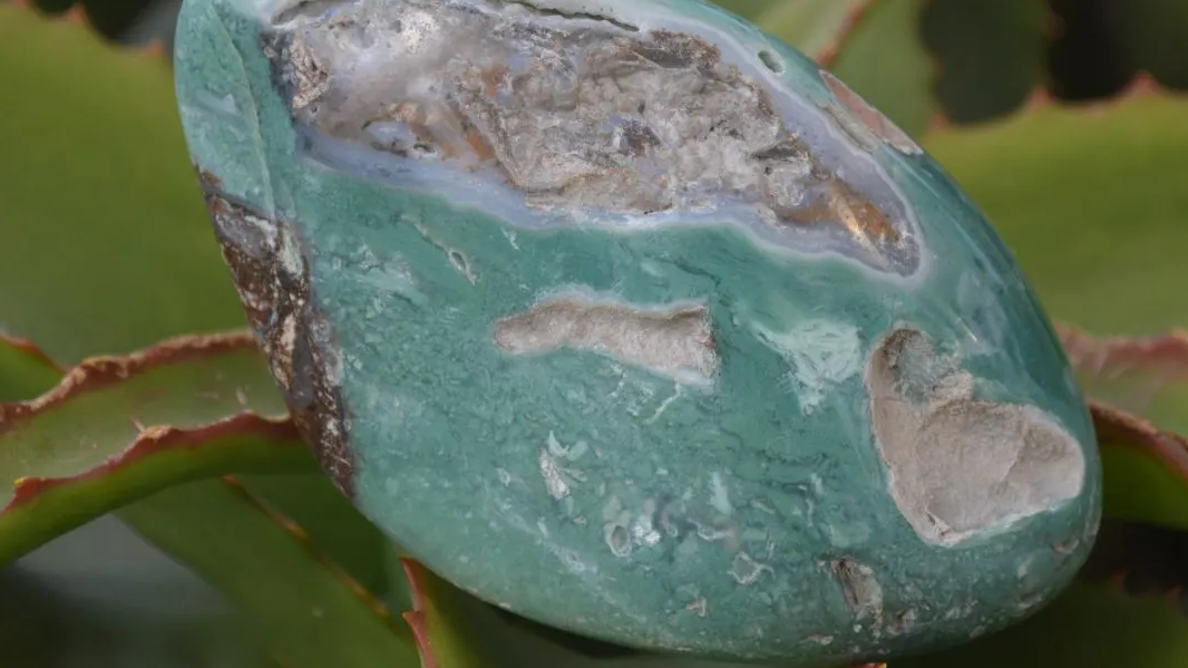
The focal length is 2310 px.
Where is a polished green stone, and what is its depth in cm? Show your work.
Location: (625, 305)
Endpoints: (184, 22), (1067, 579)
Span in pixels = √((1067 - 184)² + (579 - 22)²) = 1044 px
True span ≈ 10.3 cm
Depth = focal length · true span / span in pixels = 2310 · 10.3 / 1044 = 22.8 cm
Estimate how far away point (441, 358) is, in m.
0.23
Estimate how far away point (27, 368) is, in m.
0.26
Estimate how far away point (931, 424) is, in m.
0.23
